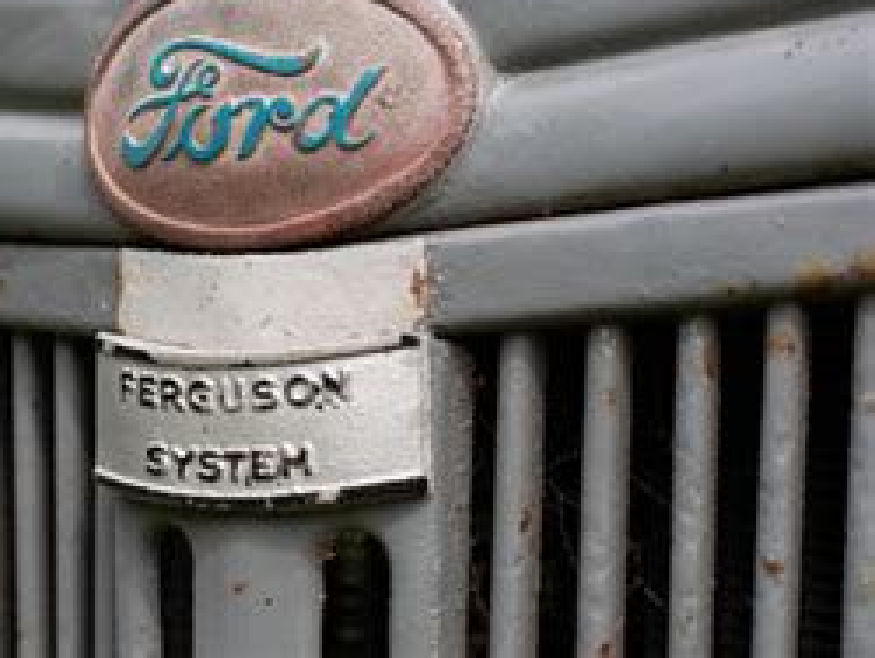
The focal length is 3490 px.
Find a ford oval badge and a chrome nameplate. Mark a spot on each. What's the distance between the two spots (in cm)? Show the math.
Ford oval badge: pixel (274, 99), depth: about 80.3 cm
Chrome nameplate: pixel (260, 425), depth: about 79.8 cm
Offset in the image plane: about 7.5 cm
Depth offset = 80.3 - 79.8 = 0.5 cm
Straight-line distance = sqrt(offset in the image plane^2 + depth offset^2) = sqrt(7.5^2 + 0.5^2) = 7.5 cm
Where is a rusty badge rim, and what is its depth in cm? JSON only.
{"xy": [330, 211], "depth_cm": 79.8}
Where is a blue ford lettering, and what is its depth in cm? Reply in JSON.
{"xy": [236, 117], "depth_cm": 80.7}
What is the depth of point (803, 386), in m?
0.759
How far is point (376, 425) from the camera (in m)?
0.790
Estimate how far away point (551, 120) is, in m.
0.785
